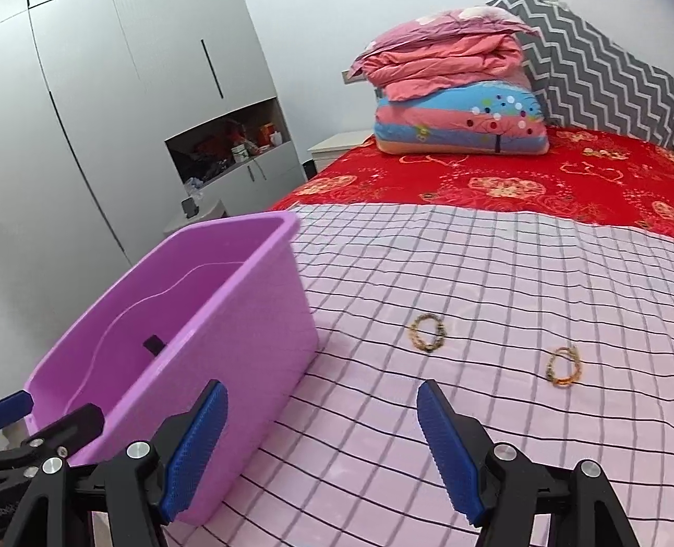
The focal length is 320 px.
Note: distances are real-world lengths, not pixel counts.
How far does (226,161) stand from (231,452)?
2.179 metres

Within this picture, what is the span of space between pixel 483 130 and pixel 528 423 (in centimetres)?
93.7

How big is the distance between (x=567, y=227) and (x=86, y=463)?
0.793 metres

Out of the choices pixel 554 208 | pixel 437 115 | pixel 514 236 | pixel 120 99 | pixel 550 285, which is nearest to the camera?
pixel 550 285

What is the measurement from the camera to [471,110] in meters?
0.888

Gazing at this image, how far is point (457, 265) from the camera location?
518 millimetres

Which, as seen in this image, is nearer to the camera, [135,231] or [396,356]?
[396,356]

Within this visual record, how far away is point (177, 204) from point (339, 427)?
169.6 centimetres

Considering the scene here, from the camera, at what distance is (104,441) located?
14.5cm

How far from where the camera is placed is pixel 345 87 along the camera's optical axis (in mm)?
1911

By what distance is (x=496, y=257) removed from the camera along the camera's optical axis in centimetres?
51.5

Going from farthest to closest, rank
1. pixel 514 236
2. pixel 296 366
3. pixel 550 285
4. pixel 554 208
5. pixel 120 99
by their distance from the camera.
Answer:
pixel 120 99
pixel 554 208
pixel 514 236
pixel 550 285
pixel 296 366

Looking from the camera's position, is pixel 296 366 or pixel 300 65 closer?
pixel 296 366

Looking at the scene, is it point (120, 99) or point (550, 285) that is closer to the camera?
point (550, 285)

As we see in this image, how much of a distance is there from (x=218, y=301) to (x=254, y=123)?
2.512 meters

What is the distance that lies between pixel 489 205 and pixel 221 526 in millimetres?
773

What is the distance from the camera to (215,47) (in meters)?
1.620

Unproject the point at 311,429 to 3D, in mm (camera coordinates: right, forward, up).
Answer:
(-27, 328, -174)

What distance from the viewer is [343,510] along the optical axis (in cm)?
24.5

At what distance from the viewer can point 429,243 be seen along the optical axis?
0.592m

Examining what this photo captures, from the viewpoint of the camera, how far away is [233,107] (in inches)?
72.86

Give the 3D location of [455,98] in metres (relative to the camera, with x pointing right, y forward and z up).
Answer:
(0.393, 0.900, 0.591)

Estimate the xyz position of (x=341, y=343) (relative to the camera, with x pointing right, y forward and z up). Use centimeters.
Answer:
(0.6, 42.8, -9.5)
